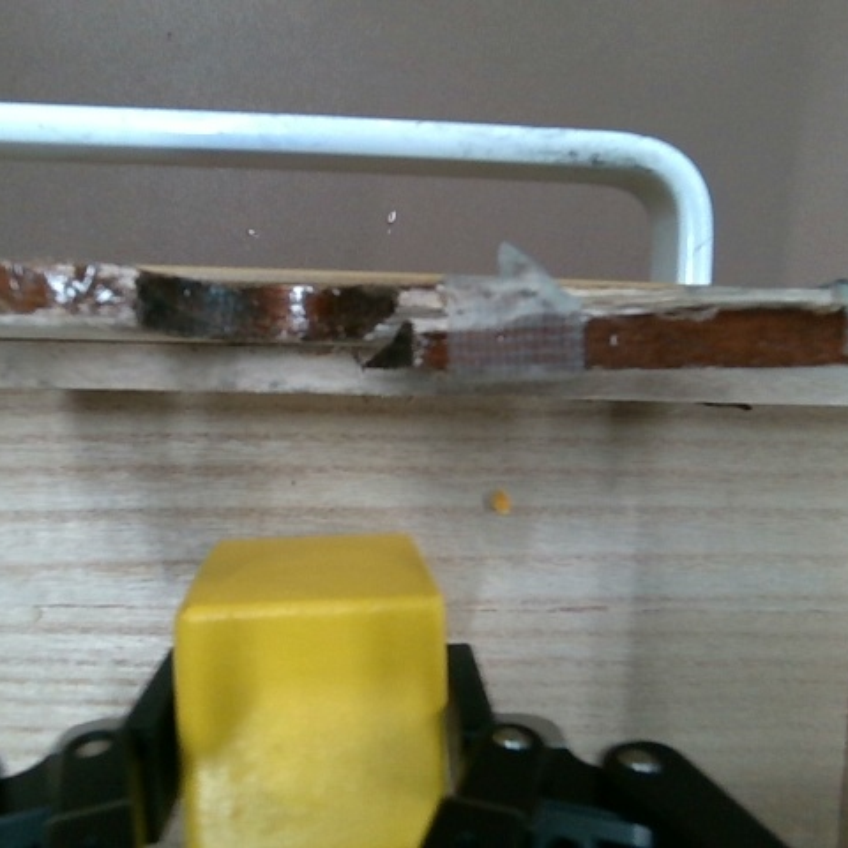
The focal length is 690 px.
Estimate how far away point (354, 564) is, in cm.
14.8
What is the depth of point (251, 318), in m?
0.106
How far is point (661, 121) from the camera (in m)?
0.267
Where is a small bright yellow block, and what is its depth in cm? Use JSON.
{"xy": [310, 640], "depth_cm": 12.6}
